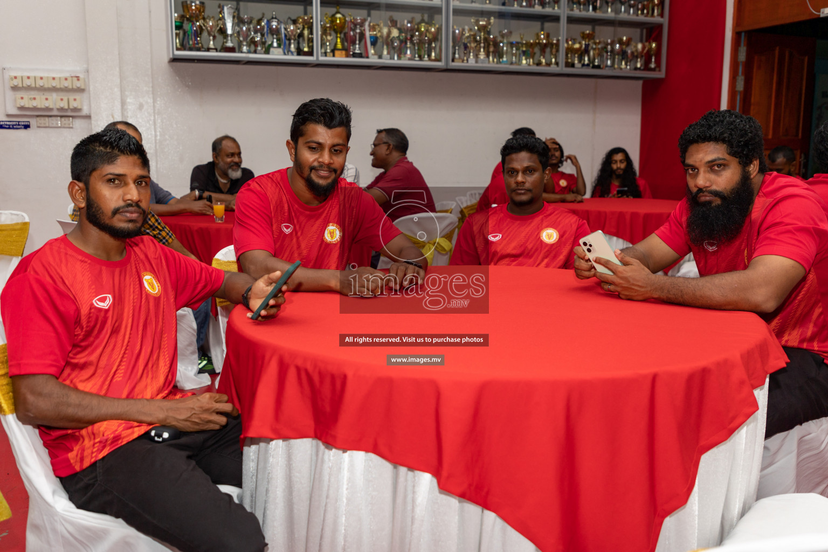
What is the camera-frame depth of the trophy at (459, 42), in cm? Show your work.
Edge pixels: (459, 27), (455, 61)
Real size across the view ≈ 33.1 cm
Apparent size = √((459 − 455)² + (61 − 27)²) = 34 px
Focal length ≈ 620 px
Depth = focal length × real size ÷ apparent size = 620 × 33.1 ÷ 34 = 603.6 cm
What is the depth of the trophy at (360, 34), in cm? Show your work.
Edge pixels: (359, 16), (359, 57)
Real size across the view ≈ 37.6 cm
Apparent size = 57 − 16 = 41 px
Depth = focal length × real size ÷ apparent size = 620 × 37.6 ÷ 41 = 568.6 cm
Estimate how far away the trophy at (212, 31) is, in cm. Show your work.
Edge pixels: (213, 16), (207, 51)
Real size across the view ≈ 30.6 cm
Apparent size = √((213 − 207)² + (51 − 16)²) = 36 px
Depth = focal length × real size ÷ apparent size = 620 × 30.6 ÷ 36 = 527.0 cm
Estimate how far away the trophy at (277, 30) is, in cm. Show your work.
Edge pixels: (274, 12), (274, 54)
Real size across the view ≈ 37.9 cm
Apparent size = 54 − 12 = 42 px
Depth = focal length × real size ÷ apparent size = 620 × 37.9 ÷ 42 = 559.5 cm
